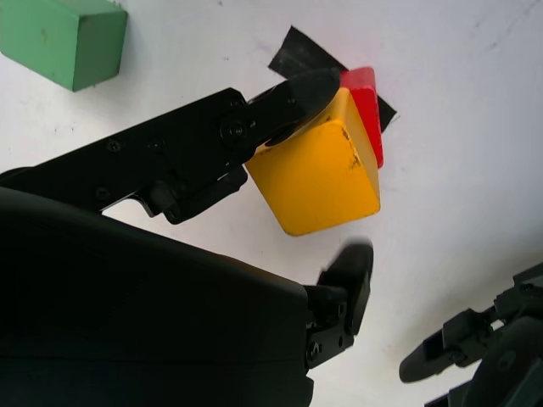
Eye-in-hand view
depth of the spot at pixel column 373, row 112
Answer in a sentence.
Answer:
It's about 174 millimeters away.
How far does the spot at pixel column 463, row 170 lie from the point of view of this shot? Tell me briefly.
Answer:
Depth: 230 millimeters.
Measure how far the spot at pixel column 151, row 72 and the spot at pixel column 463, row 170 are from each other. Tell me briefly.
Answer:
Somewhere around 233 millimeters.
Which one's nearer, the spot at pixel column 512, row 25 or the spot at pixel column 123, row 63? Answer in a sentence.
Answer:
The spot at pixel column 512, row 25 is nearer.
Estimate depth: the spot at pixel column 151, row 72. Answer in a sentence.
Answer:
The depth is 242 millimeters.
